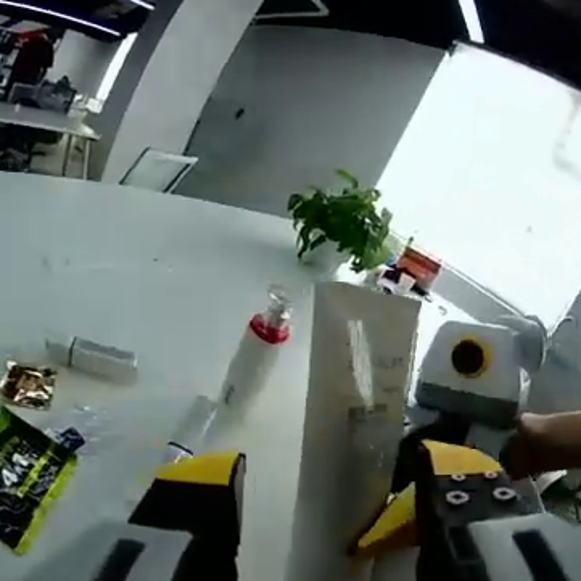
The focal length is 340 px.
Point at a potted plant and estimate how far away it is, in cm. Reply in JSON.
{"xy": [343, 221], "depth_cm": 107.1}
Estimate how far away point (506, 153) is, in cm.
211.8
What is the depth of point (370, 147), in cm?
261.4
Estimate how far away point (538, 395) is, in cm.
197.6
